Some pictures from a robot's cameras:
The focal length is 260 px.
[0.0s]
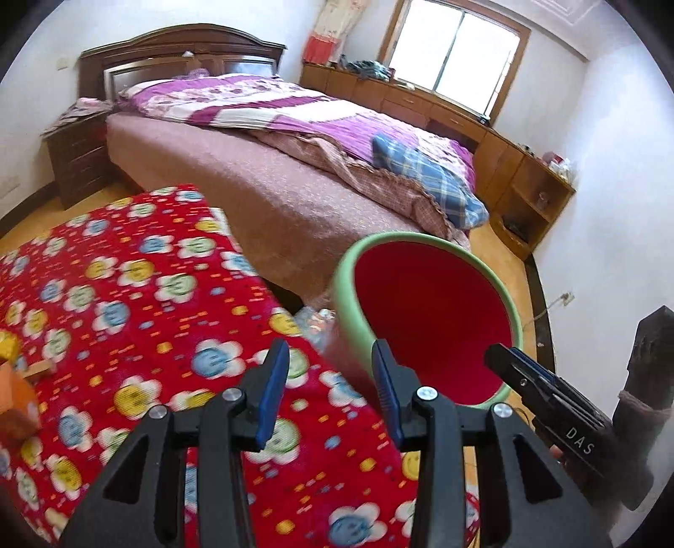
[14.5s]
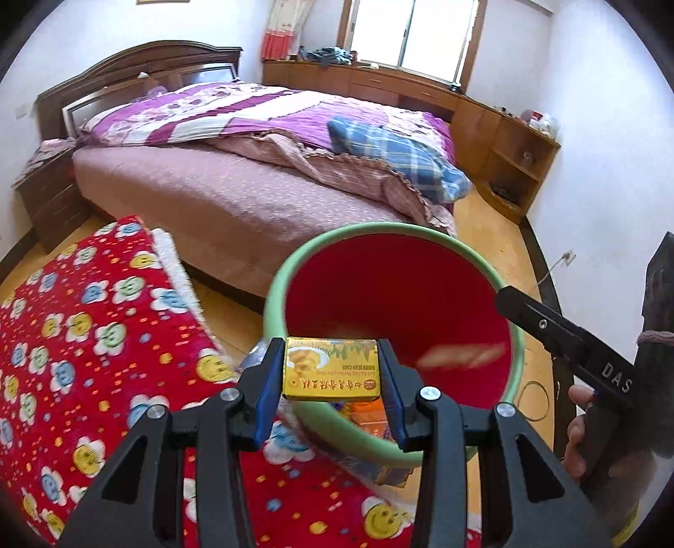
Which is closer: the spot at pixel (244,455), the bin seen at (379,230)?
The spot at pixel (244,455).
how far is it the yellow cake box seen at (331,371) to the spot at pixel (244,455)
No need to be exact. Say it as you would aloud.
Nine centimetres.
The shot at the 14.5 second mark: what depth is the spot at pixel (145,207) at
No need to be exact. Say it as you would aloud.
Sixty-seven centimetres.
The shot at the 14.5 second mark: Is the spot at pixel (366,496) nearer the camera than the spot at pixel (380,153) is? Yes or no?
Yes.
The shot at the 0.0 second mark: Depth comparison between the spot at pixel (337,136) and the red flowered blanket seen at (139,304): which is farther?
The spot at pixel (337,136).
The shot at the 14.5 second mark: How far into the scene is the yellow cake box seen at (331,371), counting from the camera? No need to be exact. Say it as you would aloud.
Ten centimetres.
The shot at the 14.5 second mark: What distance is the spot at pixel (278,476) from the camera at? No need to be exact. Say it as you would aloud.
Twelve centimetres.
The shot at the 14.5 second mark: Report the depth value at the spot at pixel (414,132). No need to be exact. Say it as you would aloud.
One hundred two centimetres.
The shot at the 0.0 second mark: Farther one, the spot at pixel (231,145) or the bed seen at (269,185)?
The spot at pixel (231,145).
